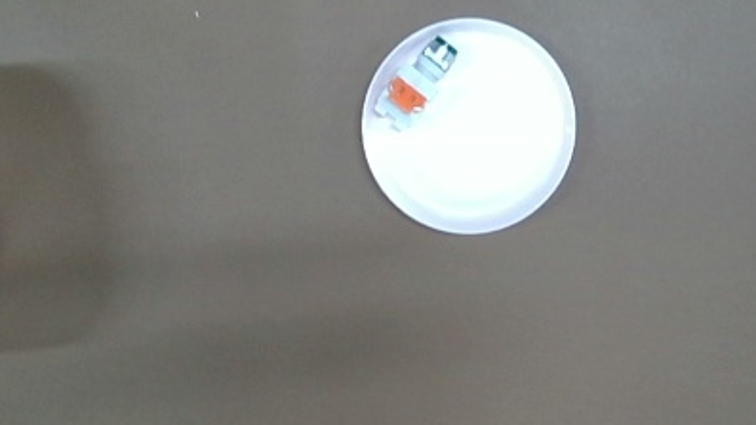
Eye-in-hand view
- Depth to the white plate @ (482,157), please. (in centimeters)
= 65.1
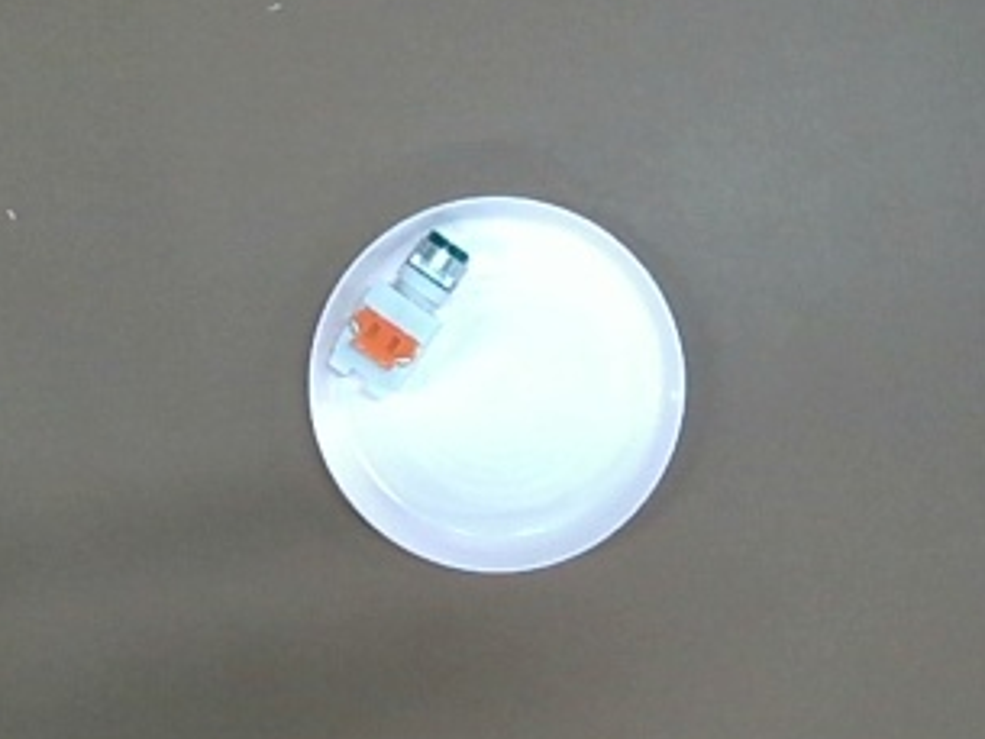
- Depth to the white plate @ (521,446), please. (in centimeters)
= 62.8
